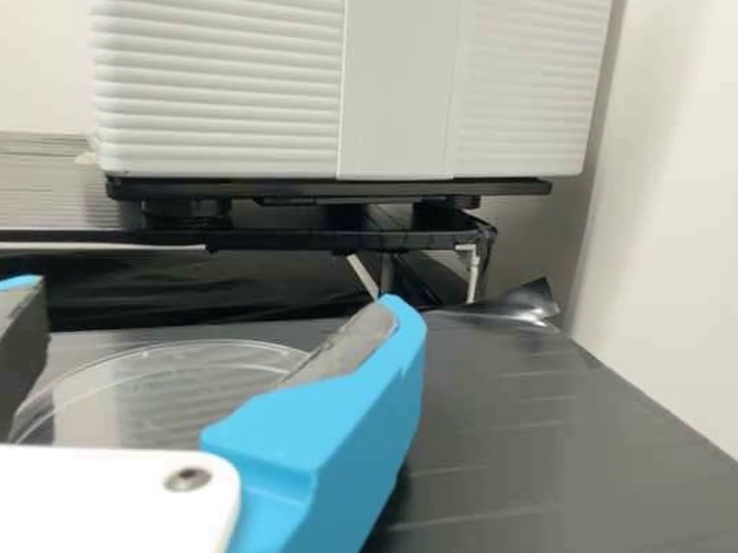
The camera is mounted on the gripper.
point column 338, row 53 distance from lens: 29.9 centimetres
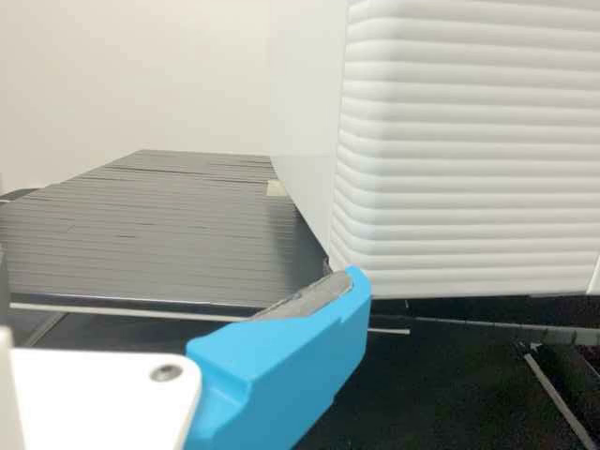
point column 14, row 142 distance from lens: 76.9 centimetres
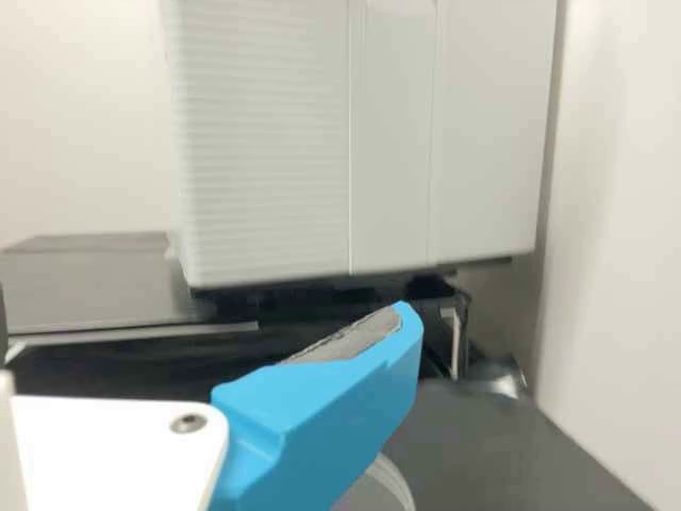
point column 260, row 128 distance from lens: 31.8 centimetres
